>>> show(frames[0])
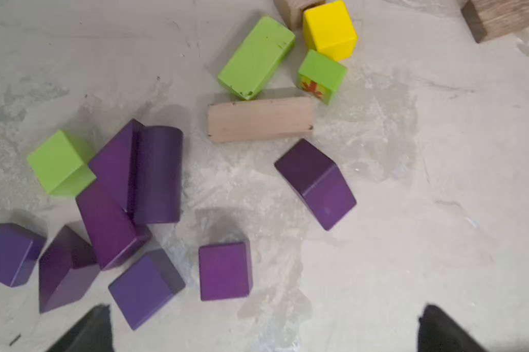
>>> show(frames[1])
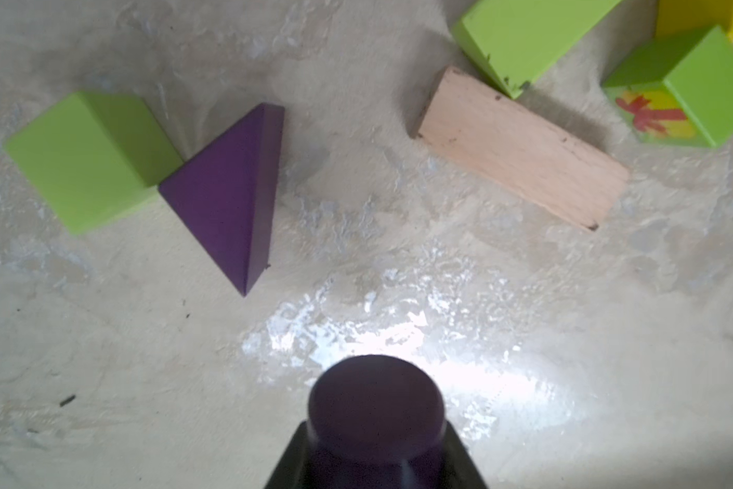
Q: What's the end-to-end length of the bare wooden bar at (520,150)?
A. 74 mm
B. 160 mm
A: A
